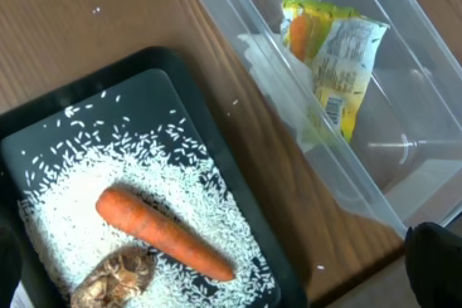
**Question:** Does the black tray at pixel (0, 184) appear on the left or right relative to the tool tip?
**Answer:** left

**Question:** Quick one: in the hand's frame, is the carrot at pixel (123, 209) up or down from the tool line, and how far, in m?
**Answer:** 0.152 m down

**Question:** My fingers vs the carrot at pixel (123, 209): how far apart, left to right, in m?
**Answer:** 0.073 m to the left

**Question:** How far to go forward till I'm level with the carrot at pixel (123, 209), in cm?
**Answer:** ~18.9 cm

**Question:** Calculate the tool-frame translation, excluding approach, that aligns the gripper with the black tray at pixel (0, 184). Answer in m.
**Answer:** 0.177 m to the left and 0.137 m down

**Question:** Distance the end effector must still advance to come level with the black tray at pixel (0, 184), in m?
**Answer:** ~0.201 m

